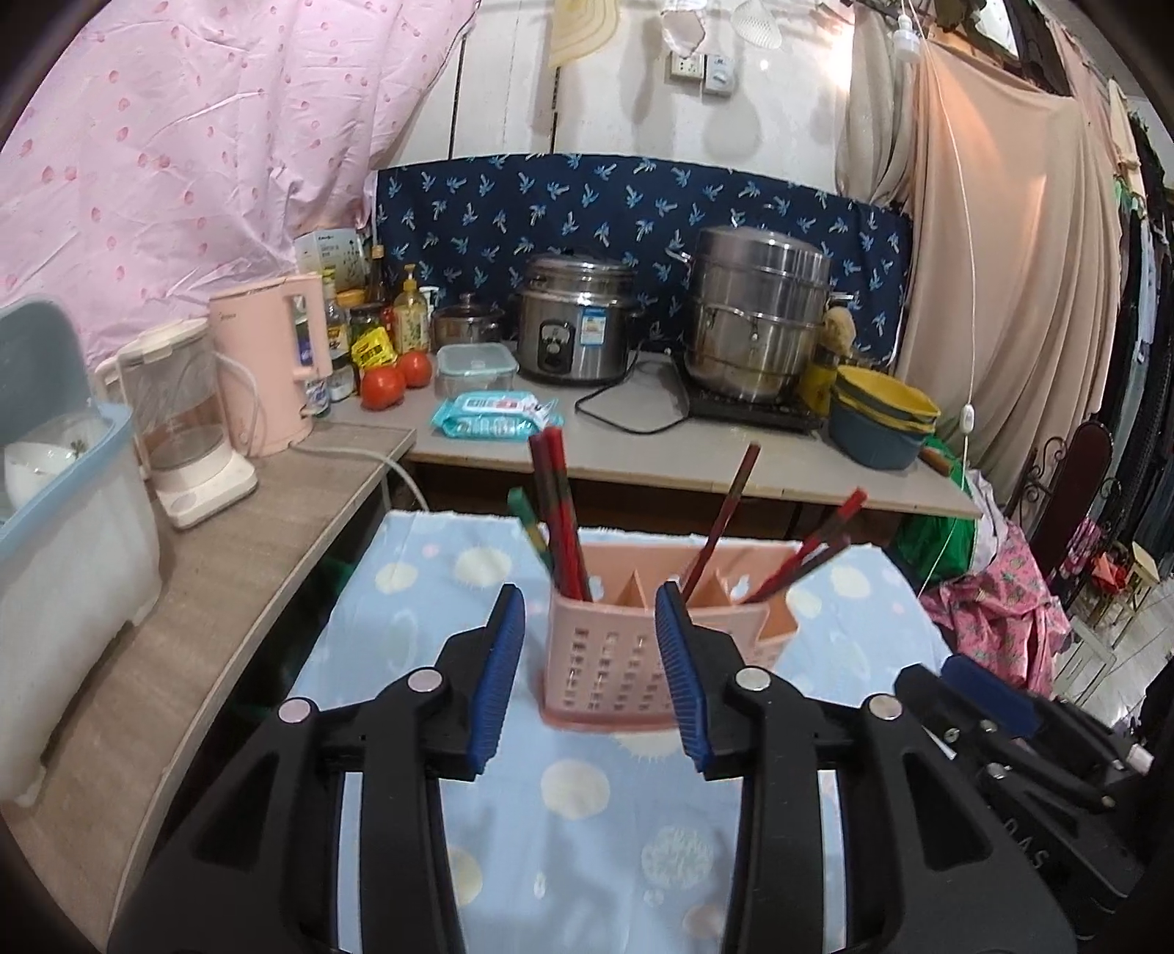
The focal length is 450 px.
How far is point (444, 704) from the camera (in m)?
0.074
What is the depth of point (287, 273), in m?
0.752
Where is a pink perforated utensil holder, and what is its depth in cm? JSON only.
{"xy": [624, 646], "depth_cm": 26.6}
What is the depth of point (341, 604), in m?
0.387
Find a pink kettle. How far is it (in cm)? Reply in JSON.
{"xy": [272, 368], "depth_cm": 49.3}
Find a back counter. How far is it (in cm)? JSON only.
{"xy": [661, 448], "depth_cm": 71.0}
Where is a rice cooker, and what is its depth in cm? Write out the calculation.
Pixel: (580, 320)
Edge pixels: (519, 316), (628, 321)
Span in pixels = √((628 − 519)² + (321 − 316)²) = 109 px
Actual span ≈ 21.9 cm
Distance from the camera = focal length × actual span ÷ span in pixels = 450 × 21.9 ÷ 109 = 90.4 cm
